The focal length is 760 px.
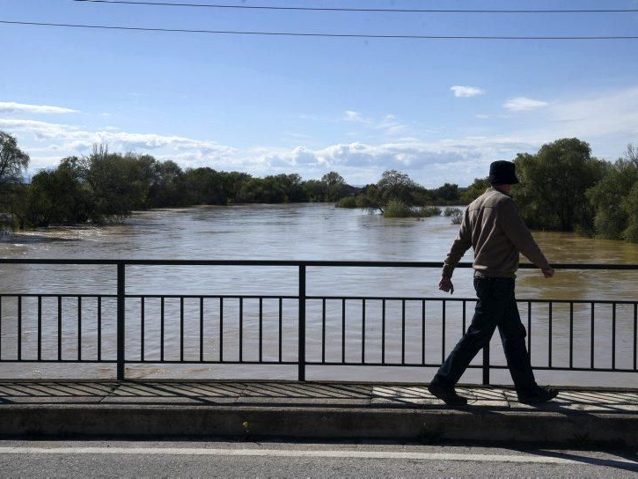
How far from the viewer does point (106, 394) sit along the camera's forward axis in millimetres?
6178

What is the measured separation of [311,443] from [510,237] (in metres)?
2.17

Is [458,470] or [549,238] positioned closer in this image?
[458,470]

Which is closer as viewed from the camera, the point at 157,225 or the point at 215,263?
the point at 215,263

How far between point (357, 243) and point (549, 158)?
23964 millimetres

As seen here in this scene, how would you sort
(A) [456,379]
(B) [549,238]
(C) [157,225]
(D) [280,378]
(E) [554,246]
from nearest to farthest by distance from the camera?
(A) [456,379] → (D) [280,378] → (E) [554,246] → (B) [549,238] → (C) [157,225]

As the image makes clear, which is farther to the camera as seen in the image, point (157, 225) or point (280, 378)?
point (157, 225)

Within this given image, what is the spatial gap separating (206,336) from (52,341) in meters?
2.85

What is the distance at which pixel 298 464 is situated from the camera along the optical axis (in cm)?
507

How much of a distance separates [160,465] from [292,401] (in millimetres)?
1299

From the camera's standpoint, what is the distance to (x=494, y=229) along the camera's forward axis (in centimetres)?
591

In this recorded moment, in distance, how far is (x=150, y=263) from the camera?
735cm

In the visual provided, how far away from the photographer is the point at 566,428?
5.62 metres

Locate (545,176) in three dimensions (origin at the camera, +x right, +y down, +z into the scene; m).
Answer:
(18.43, -5.13, 62.02)

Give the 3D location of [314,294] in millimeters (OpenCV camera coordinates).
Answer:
(-128, 1592, 21968)

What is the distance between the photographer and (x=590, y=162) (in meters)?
62.4

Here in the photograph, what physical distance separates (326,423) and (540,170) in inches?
2345

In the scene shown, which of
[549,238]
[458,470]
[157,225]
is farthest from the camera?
[157,225]

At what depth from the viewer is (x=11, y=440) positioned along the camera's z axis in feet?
18.4

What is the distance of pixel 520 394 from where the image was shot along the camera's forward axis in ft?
19.9

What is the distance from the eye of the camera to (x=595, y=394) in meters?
6.37

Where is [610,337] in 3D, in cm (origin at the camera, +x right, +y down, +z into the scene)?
(563, 190, 1472)

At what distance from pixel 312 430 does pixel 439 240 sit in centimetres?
4319
